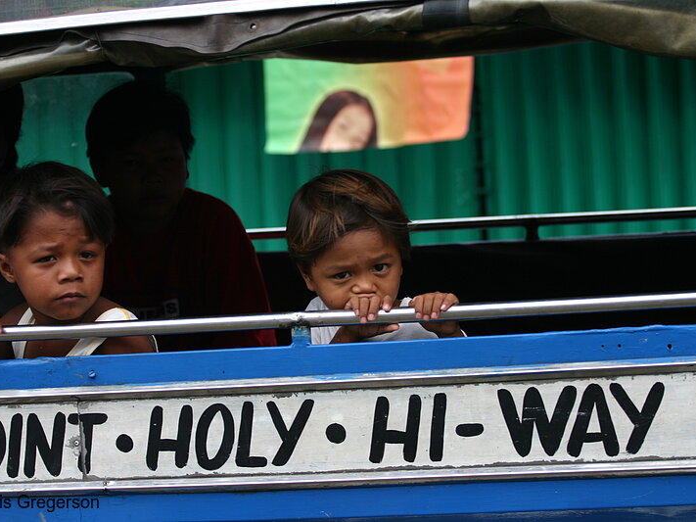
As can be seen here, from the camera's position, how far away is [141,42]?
13.3ft

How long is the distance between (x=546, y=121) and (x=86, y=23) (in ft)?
26.0

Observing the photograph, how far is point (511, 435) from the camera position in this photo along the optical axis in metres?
3.94

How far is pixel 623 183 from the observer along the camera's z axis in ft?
38.1

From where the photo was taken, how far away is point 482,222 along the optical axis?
811 centimetres

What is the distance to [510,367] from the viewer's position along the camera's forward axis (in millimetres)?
3958

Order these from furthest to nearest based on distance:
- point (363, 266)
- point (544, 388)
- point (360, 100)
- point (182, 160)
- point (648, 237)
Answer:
1. point (360, 100)
2. point (648, 237)
3. point (182, 160)
4. point (363, 266)
5. point (544, 388)

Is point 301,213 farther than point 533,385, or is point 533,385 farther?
point 301,213

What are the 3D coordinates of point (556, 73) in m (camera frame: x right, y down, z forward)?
(1.41, -1.27, 11.63)

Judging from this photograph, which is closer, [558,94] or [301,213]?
[301,213]

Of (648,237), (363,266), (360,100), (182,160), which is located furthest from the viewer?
(360,100)

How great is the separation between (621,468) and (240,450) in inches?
35.2

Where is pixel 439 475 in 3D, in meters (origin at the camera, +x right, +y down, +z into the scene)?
(0.21, 0.50, 3.98)

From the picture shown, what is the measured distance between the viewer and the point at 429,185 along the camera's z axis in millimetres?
11895

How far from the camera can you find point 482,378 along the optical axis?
396cm

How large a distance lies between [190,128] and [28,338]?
2.45 metres

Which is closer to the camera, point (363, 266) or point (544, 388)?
point (544, 388)

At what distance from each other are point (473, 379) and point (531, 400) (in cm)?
14

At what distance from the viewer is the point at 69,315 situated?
4619 mm

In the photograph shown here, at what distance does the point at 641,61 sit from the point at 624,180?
807 mm

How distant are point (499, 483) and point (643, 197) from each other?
7910 mm

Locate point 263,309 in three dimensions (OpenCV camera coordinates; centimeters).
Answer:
(-30, 17, 603)

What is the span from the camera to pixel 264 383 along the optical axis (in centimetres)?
407
